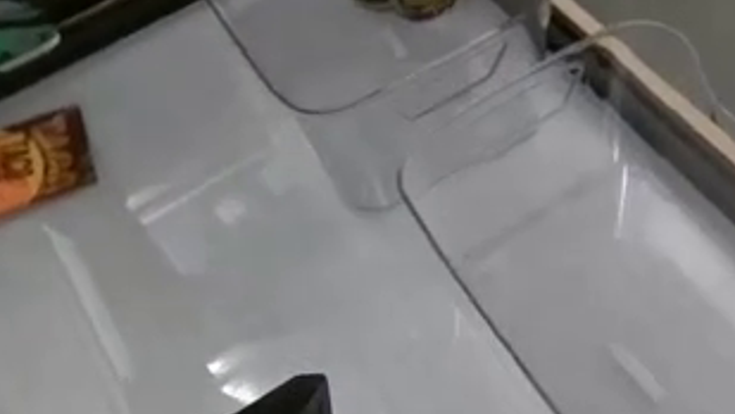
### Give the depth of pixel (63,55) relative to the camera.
63.1 centimeters

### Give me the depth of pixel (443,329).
44.1 centimeters

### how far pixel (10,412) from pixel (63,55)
28.1 centimeters

